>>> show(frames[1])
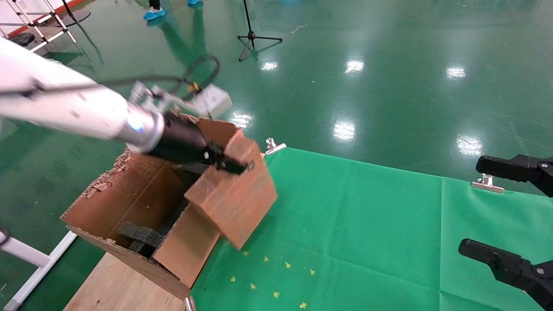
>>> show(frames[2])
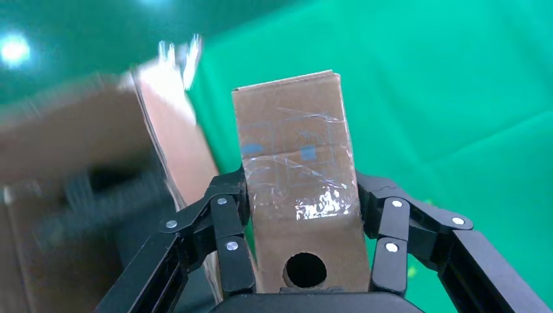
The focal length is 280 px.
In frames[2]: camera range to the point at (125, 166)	418 millimetres
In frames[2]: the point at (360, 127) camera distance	408 millimetres
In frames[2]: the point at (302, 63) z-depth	430 millimetres
